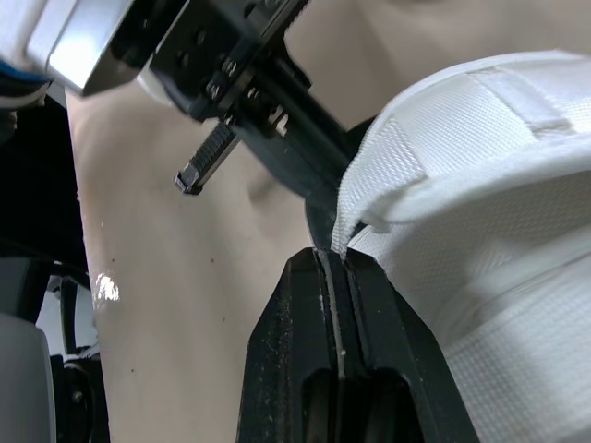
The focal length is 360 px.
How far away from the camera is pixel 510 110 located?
2.90 inches

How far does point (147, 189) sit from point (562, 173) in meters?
0.23

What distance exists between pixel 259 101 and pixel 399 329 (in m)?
0.10

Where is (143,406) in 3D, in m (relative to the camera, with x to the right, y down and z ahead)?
(-0.085, 0.103, 0.199)

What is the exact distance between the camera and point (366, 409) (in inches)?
2.32

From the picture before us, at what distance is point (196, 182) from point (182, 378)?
0.10m

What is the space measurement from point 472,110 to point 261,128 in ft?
0.25

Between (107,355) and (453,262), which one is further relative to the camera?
(107,355)

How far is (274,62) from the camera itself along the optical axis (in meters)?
0.14

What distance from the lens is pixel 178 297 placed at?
8.09 inches

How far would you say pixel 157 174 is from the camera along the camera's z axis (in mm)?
242

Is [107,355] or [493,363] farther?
[107,355]

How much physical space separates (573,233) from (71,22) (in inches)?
4.82

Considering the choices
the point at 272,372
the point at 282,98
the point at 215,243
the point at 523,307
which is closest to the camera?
the point at 272,372

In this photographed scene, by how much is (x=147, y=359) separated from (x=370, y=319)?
0.18m

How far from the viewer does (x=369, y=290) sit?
7.0cm

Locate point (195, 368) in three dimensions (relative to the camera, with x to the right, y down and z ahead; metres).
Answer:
(-0.053, 0.077, 0.188)

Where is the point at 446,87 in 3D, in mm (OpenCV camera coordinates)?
(35, -31, 84)

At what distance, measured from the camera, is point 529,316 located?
0.08m

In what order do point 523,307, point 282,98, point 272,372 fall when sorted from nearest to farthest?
point 272,372
point 523,307
point 282,98

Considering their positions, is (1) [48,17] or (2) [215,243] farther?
(2) [215,243]

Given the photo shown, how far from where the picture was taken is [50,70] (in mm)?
86

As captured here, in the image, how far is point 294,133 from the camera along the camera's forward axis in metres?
0.13
